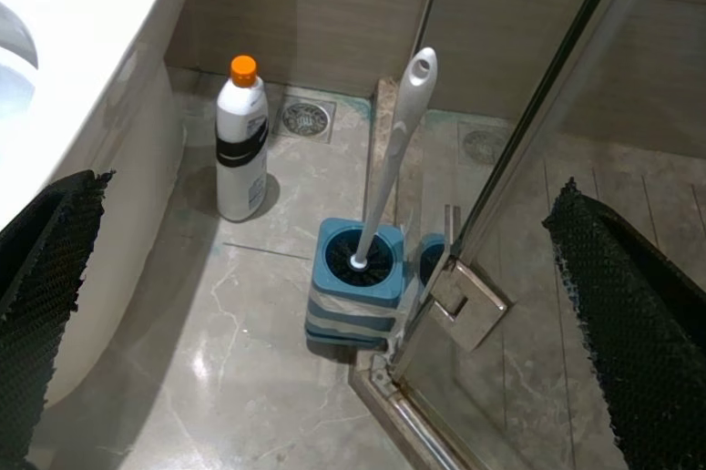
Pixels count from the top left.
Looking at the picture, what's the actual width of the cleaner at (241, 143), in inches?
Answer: It measures about 2.7 in.
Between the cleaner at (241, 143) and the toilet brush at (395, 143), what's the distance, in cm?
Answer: 29.2 cm
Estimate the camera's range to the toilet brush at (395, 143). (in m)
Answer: Close to 0.497 m.
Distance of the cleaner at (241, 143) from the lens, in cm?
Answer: 74.9 cm from the camera.
